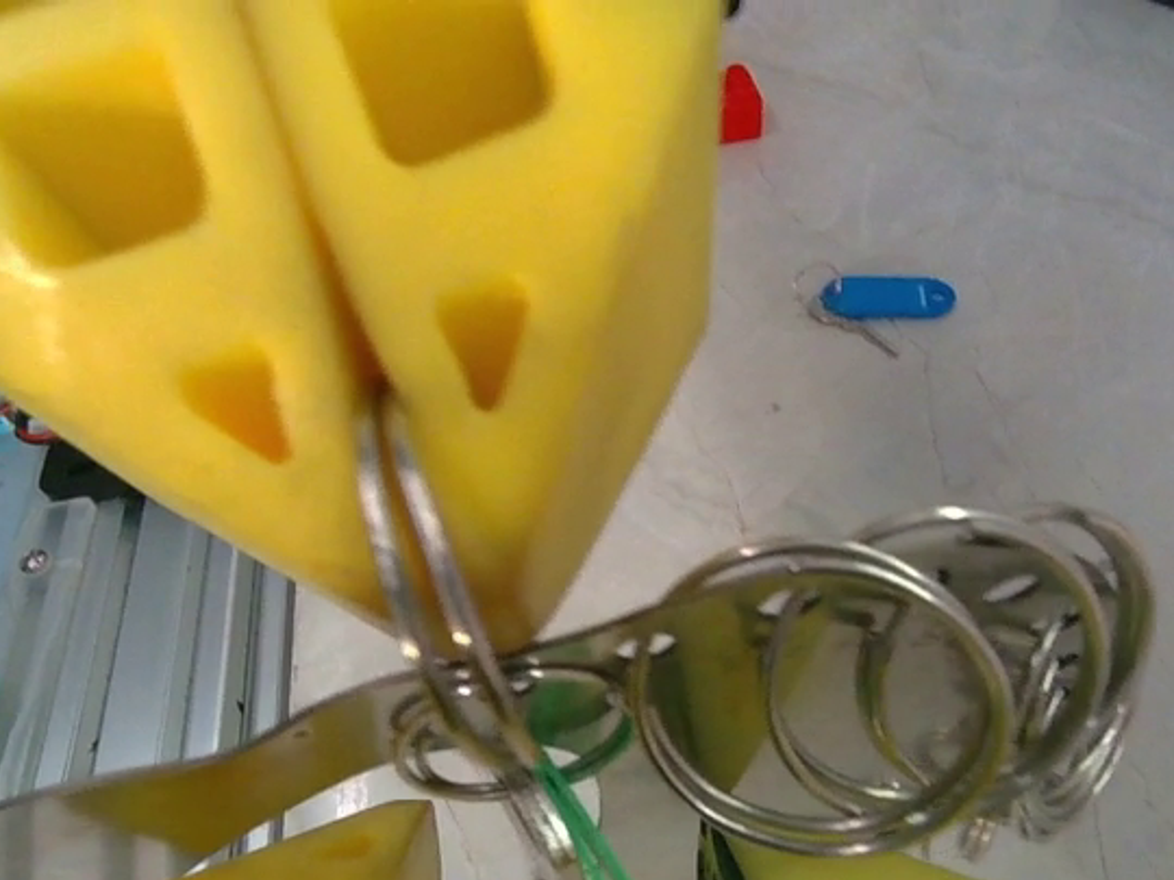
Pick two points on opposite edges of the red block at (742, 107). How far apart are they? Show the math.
Physical size ~ 3.4 cm
Edge pixels: (742, 66), (742, 140)
Size in pixels = 140 - 66 = 74 px
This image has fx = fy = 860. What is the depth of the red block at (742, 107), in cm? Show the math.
Distance from the camera = focal length * physical size / size in pixels = 860 * 3.4 / 74 = 39.5 cm
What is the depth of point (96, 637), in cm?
28.8
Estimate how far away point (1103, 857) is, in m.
0.20
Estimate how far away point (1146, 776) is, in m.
0.21
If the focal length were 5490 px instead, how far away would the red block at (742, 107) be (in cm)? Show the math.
Distance from the camera = focal length * physical size / size in pixels = 5490 * 3.4 / 74 = 252.2 cm
